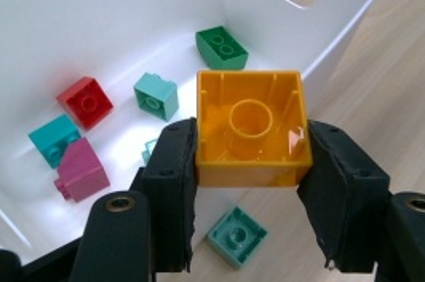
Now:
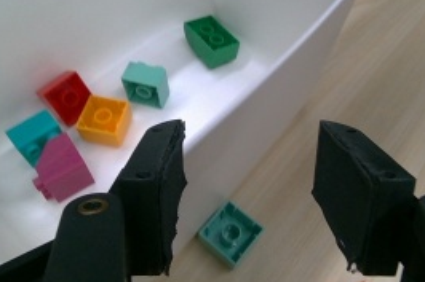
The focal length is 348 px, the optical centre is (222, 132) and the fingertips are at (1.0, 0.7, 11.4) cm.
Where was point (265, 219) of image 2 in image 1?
[269, 224]
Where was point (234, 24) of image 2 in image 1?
[243, 36]
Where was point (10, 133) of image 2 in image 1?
[32, 135]
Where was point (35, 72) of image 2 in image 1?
[54, 78]
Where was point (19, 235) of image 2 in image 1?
[42, 232]
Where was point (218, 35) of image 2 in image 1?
[228, 46]
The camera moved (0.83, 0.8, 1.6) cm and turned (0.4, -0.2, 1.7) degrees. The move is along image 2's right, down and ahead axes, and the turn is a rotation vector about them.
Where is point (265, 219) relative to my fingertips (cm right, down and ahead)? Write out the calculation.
Same point in image 1: (269, 224)
Lens distortion: small
Corrected for the turn = (269, 224) rotated by (-0.4, 0.2, -1.7) degrees = (273, 225)
Parallax in x = 273 − 265 = 8 px, too small to triangulate
Estimated depth ≈ 25.6 cm
Right of the camera = (x − centre x) × depth / focal length = (265 − 222) × 25.6 / 348 = 3.2 cm
Down from the camera = (y − centre y) × depth / focal length = (219 − 132) × 25.6 / 348 = 6.4 cm
Offset = (right, down, depth) − fingertips = (3.2, 6.4, 25.6) − (1.0, 0.7, 11.4) = (2.2, 5.7, 14.2) cm
If I closed now, would that point be between the fingertips? no
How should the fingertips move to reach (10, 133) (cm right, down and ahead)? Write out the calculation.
Same point in image 1: (32, 135)
Lens distortion: small
Corrected for the turn = (32, 135) rotated by (-0.4, 0.2, -1.7) degrees = (34, 143)
Parallax in x = 34 − 10 = 24 px
Pixels from centre = 34 − 222 = -188 px
Depth = (focal length × move right − pixels from centre × move ahead) / parallax = (348 × 0.83 − (-188) × 1.6) / 24 = (288.84 − (-300.8)) / 24 = 589.64 / 24 = 24.6 cm
Right of the camera = (x − centre x) × depth / focal length = (10 − 222) × 24.6 / 348 = -15.0 cm
Down from the camera = (y − centre y) × depth / focal length = (133 − 132) × 24.6 / 348 = 0.1 cm
Offset = (right, down, depth) − fingertips = (-15.0, 0.1, 24.6) − (1.0, 0.7, 11.4) = (-16.0, -0.6, 13.2) cm
If I closed now, would that point be between the fingertips? no
